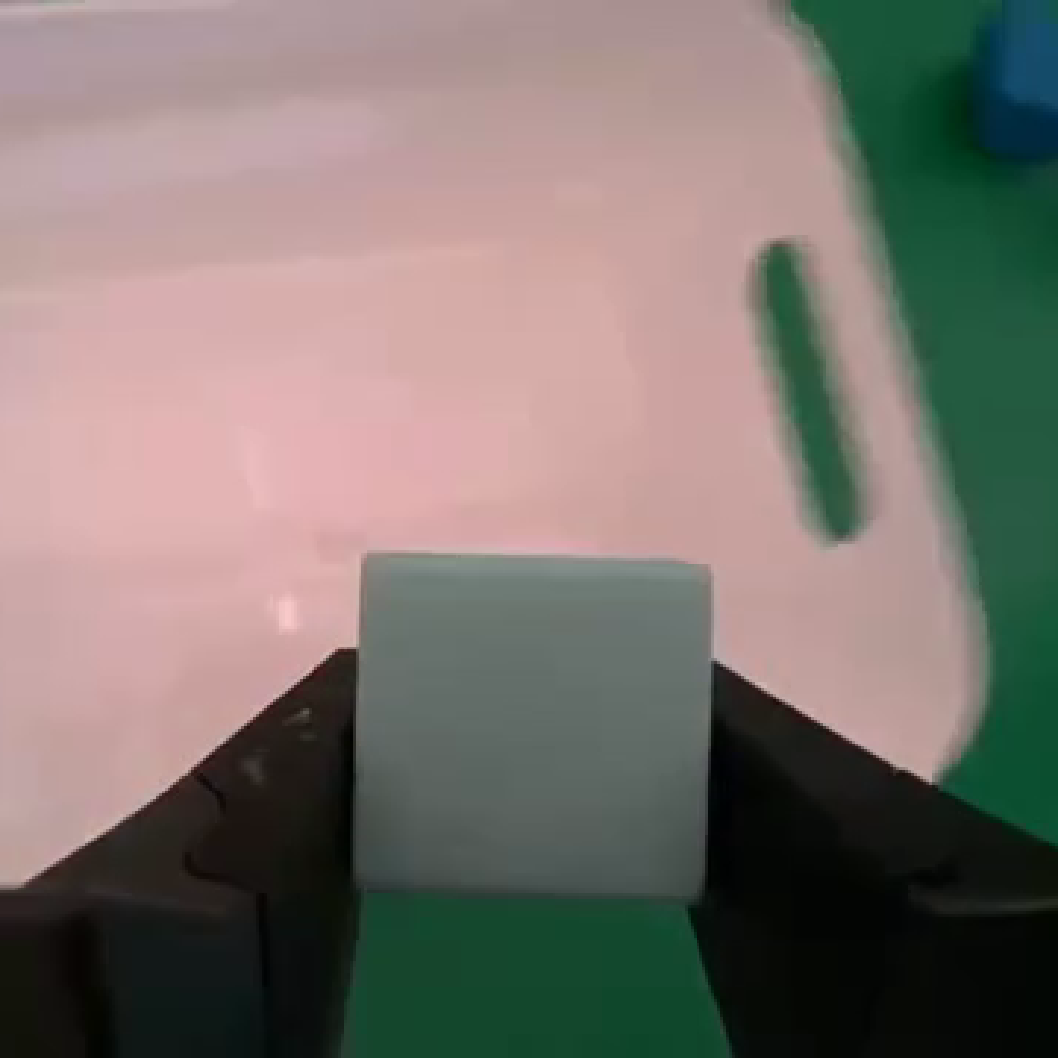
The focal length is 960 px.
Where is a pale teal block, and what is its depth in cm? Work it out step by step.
Pixel: (536, 656)
Endpoints: (355, 721), (708, 731)
Span in pixels = sqrt((708 - 355)^2 + (731 - 721)^2) = 353 px
Actual span ≈ 3.1 cm
Distance = focal length * actual span / span in pixels = 960 * 3.1 / 353 = 8.4 cm
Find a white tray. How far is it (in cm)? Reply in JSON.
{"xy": [124, 310], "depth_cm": 21.8}
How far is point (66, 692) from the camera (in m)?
0.20
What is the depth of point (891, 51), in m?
0.27
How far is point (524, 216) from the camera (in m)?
0.23
